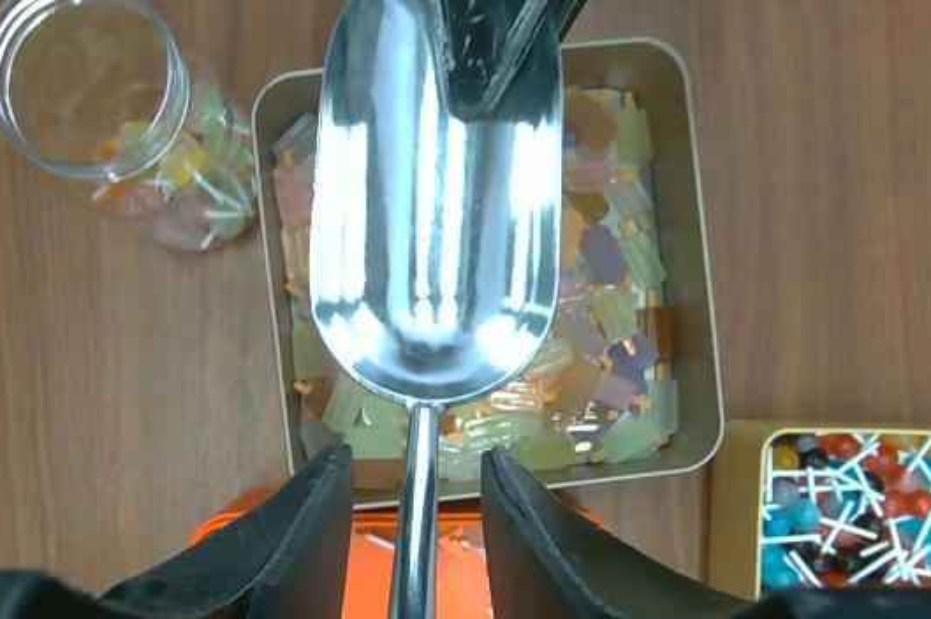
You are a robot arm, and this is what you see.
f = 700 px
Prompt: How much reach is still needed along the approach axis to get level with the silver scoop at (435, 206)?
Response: 4.8 centimetres

